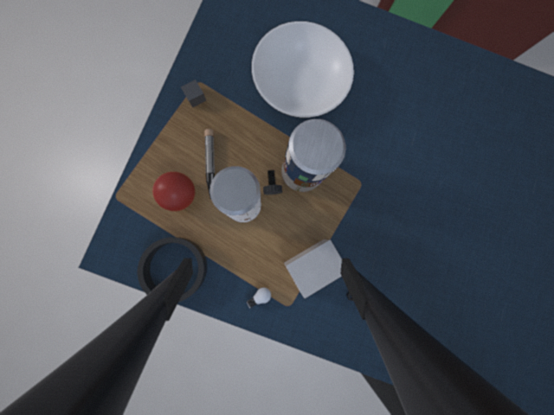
Estimate how far from the lens the marker located at 209,157 is.
=> It's roughly 40.5 cm from the lens.
Estimate how far from the lens the bulb located at 260,297 is.
=> It's roughly 37.9 cm from the lens.
Estimate how far from the lens the point at 83,189 is.
=> It's roughly 131.6 cm from the lens.
Estimate how far from the lens the bolt located at 272,182 is.
=> It's roughly 39.9 cm from the lens.
Estimate how far from the lens the ball located at 173,191 is.
=> It's roughly 35.4 cm from the lens.
Estimate how far from the lens the point at 267,386 is.
=> It's roughly 126.0 cm from the lens.
depth from camera for the block located at 315,267
=> The block located at 315,267 sits about 36.6 cm away.
